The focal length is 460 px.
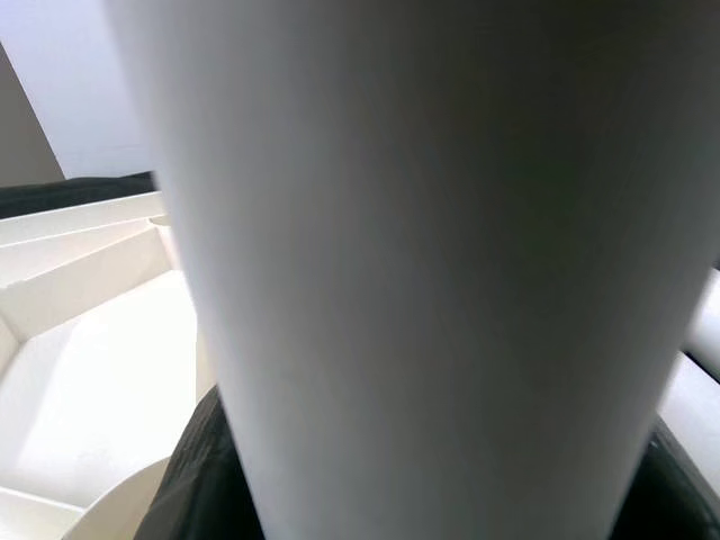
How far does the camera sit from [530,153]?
1.65 inches

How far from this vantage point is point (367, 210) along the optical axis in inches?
1.78

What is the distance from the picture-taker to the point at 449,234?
45 mm

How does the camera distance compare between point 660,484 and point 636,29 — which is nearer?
point 636,29

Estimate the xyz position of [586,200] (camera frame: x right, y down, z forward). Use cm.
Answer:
(2.2, -0.6, 4.4)

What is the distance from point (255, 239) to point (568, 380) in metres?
0.039

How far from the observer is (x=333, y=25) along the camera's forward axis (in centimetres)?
4.1

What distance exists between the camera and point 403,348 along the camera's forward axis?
5.0cm

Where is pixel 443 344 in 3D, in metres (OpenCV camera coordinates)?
(0.009, 0.009, 0.049)

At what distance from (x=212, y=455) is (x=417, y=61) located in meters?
0.053

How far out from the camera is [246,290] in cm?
5.5

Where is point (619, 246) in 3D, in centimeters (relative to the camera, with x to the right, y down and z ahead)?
(2.7, -0.2, 4.6)

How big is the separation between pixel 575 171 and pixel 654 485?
4.7 cm

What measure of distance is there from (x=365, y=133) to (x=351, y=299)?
0.017 meters

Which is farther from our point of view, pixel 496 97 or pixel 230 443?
pixel 230 443

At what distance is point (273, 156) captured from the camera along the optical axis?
46 mm

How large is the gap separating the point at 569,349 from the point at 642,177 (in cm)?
1.9

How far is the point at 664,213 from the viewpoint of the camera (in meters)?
0.046

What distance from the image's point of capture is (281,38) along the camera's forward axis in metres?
0.042
